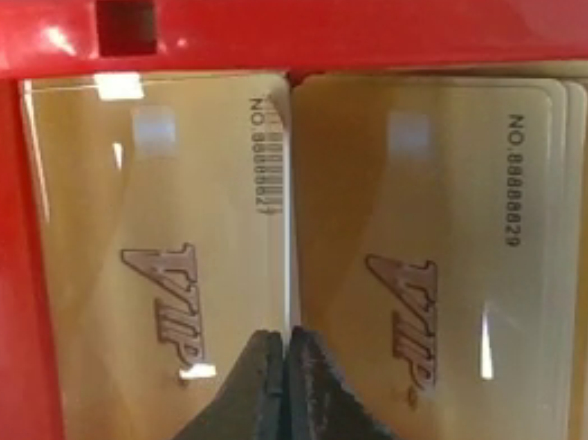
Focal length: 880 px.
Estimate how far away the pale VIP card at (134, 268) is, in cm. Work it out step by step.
Physical size ≈ 5.1 cm
Edges: (49, 278), (285, 253)
Apparent size = sqrt((285 - 49)^2 + (278 - 253)^2) = 237 px
Depth = focal length * physical size / apparent size = 880 * 5.1 / 237 = 18.9 cm
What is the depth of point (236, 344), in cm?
19.3
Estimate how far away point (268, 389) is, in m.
0.12
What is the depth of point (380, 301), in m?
0.18
